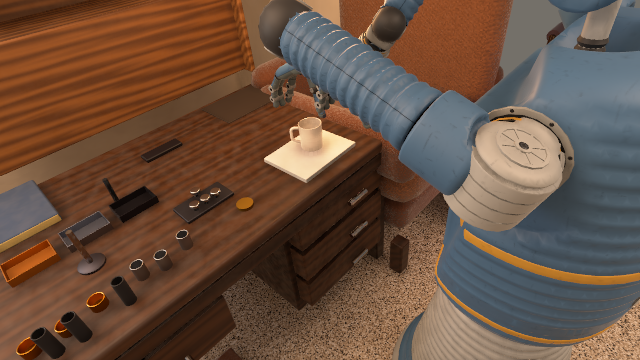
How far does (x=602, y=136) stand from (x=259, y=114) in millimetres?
1411

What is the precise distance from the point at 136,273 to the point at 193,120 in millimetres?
896

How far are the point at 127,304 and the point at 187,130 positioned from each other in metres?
0.883

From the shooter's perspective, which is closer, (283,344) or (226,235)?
(226,235)

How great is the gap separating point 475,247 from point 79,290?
101.3 cm

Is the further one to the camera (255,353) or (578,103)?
(255,353)

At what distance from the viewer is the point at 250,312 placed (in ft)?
5.803

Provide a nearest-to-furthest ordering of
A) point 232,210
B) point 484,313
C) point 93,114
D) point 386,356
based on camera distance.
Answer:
1. point 484,313
2. point 232,210
3. point 386,356
4. point 93,114

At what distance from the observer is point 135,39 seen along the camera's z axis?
1.705 m

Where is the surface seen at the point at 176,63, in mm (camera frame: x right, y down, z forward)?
(-724, -588, 1887)

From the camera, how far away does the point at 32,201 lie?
1.292 m

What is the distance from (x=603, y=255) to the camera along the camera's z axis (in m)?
0.561

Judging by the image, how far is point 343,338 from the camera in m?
1.629

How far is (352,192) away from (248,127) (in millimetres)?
541

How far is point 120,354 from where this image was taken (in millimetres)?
908

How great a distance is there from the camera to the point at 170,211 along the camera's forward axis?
1240 millimetres

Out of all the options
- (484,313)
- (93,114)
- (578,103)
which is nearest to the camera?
(578,103)

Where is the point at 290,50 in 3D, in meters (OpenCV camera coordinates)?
(-0.051, -0.222, 0.641)

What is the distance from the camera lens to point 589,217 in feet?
1.744

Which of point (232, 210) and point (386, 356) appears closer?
point (232, 210)

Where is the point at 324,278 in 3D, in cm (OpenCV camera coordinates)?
(1.9, 41.7, 158.3)

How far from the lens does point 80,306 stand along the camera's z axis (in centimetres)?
97.7

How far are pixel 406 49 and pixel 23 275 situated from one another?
1.849 metres
